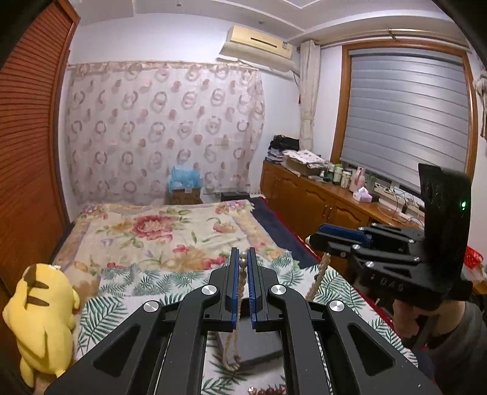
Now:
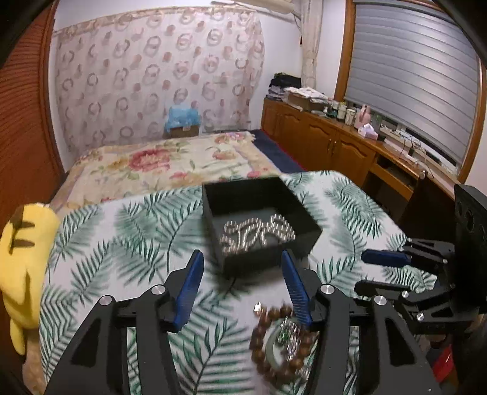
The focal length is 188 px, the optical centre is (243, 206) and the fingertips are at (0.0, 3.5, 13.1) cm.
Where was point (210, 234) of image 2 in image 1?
[216, 339]
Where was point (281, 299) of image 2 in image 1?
[267, 384]
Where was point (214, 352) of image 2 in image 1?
out of view
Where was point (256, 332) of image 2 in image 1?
out of view
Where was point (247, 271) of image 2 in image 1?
[244, 365]
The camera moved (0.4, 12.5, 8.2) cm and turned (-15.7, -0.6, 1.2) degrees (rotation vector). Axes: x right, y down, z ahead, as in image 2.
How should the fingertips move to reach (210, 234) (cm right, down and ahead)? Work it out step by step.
Match in image 1: (216, 339)
Lens distortion: too large to triangulate
Depth ≈ 25.1 cm
Right of the camera = (x - centre x) · depth / focal length = (210 - 243) · 25.1 / 188 = -4.4 cm
Down from the camera = (y - centre y) · depth / focal length = (234 - 206) · 25.1 / 188 = 3.7 cm
From the fingertips = (right, down, depth) - fingertips = (-4.4, 3.7, 25.1) - (0.0, 3.5, 13.1) = (-4.4, 0.2, 12.0) cm
If I closed now, would that point be between the fingertips? no
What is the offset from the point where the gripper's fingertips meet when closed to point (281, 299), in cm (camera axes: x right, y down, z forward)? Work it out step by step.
Match in image 1: (267, 384)
Lens distortion: too large to triangulate
Depth ≈ 20.4 cm
Right of the camera ≈ 4.5 cm
Down from the camera ≈ 11.2 cm
From the fingertips = (right, down, depth) - fingertips = (4.5, 11.2, 20.4) - (0.0, 3.5, 13.1) = (4.5, 7.7, 7.3) cm
If I closed now, would that point be between the fingertips? no
